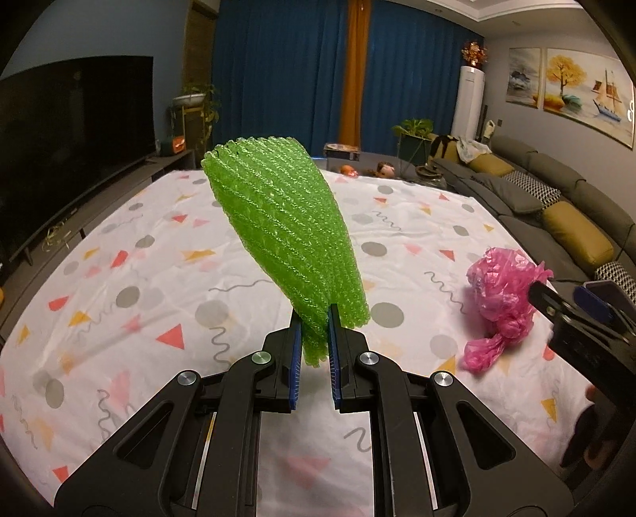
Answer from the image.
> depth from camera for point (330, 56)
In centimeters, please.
It's 219.3 cm away.
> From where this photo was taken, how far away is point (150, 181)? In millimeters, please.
Its depth is about 1244 mm.
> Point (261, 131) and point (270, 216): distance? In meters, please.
Around 3.135 m, point to point.
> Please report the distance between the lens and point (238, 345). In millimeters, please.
Estimated at 168 mm.
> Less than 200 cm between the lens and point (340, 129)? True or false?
false
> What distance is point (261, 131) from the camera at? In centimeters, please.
Estimated at 275.1 cm.
